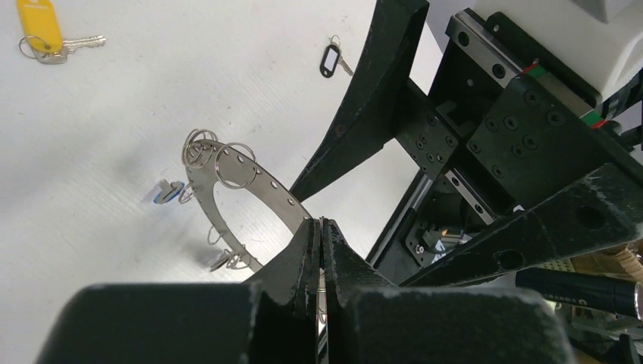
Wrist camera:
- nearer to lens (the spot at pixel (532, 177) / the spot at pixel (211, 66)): The spot at pixel (532, 177).
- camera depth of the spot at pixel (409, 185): 53.6cm.
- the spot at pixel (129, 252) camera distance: 29.4cm.
